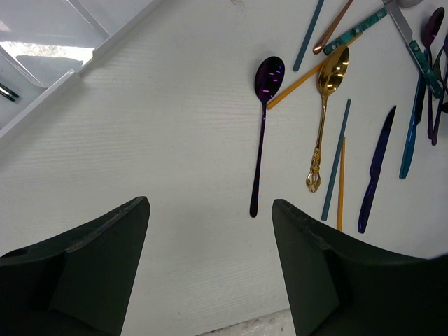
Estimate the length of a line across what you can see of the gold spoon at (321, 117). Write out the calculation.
Actual size ≈ 18.7 cm
Edge pixels: (306, 184), (338, 47)
Apparent size = √((338 - 306)² + (184 - 47)²) = 141 px
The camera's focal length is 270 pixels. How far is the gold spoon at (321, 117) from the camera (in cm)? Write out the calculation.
Depth = focal length × actual size / apparent size = 270 × 18.7 / 141 = 35.8 cm
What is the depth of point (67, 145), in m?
0.283
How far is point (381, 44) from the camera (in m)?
0.406
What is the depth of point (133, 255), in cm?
12.5
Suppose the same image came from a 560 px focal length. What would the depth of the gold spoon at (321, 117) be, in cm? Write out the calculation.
Depth = focal length × actual size / apparent size = 560 × 18.7 / 141 = 74.3 cm
